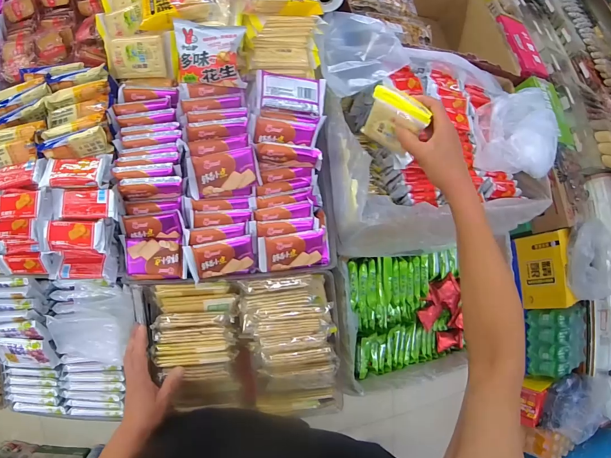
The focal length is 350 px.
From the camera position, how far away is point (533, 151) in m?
0.54

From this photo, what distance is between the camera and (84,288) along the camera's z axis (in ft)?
1.44

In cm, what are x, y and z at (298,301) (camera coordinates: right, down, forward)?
(-0.9, 10.5, 49.4)

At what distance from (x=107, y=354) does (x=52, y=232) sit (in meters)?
0.21

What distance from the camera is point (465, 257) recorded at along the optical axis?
1.241ft

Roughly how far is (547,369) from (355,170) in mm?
1510

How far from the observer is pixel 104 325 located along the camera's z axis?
41.4 centimetres

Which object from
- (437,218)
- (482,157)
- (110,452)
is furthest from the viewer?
(482,157)

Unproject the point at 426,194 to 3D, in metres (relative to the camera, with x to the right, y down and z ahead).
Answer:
(0.212, -0.060, 0.576)

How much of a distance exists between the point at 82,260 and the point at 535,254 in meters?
1.64

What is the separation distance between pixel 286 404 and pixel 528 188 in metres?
0.63

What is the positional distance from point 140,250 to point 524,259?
1605 millimetres

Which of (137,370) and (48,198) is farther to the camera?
(137,370)

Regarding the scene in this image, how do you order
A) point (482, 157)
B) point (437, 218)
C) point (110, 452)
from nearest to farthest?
point (110, 452), point (437, 218), point (482, 157)

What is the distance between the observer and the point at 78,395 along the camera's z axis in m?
0.43

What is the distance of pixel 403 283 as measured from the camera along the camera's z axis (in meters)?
0.61

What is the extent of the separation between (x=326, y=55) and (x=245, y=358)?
506mm

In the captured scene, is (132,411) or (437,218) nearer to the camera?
(132,411)

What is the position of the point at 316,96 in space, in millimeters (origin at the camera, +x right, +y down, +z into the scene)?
(17, -174, 429)

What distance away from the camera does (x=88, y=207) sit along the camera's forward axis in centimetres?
34.4

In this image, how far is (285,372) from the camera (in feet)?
1.58

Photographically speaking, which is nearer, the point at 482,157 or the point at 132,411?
the point at 132,411

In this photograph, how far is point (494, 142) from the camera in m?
0.53
